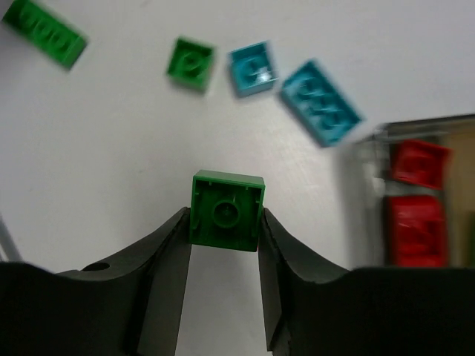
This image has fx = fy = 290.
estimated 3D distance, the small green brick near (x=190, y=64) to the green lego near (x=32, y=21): 14 cm
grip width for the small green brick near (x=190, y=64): 3 cm
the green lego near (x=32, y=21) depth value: 24 cm
